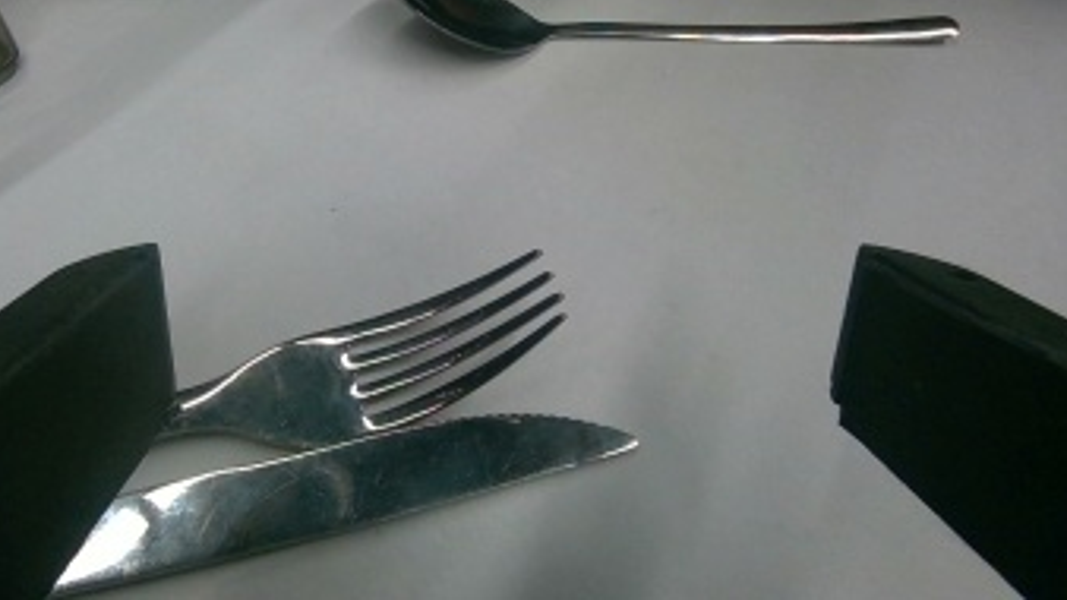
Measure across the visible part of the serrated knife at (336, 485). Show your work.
Actual size ≈ 1.4 cm
Opposite edges: (328, 450), (348, 530)
Size in the image = sqrt((348 - 328)^2 + (530 - 450)^2) = 82 px
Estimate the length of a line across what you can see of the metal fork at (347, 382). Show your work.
Actual size ≈ 7.5 cm
Opposite edges: (211, 432), (558, 305)
Size in the image = sqrt((558 - 211)^2 + (432 - 305)^2) = 370 px
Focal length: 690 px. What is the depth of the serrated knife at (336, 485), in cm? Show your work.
Depth = focal length * actual size / size in the image = 690 * 1.4 / 82 = 11.8 cm
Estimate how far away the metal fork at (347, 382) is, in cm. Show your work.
Depth = focal length * actual size / size in the image = 690 * 7.5 / 370 = 14.0 cm
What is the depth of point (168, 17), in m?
0.20
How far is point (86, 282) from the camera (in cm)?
7.3
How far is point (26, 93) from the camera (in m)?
0.18
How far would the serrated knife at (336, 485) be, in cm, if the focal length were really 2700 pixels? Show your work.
Depth = focal length * actual size / size in the image = 2700 * 1.4 / 82 = 46.1 cm
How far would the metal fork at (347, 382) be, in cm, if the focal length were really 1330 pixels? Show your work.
Depth = focal length * actual size / size in the image = 1330 * 7.5 / 370 = 27.0 cm
